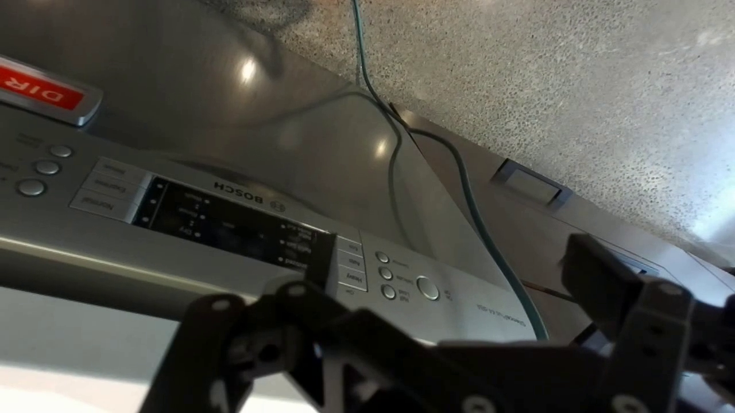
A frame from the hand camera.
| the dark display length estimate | 10.7 cm. |
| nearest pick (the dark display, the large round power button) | The dark display. |
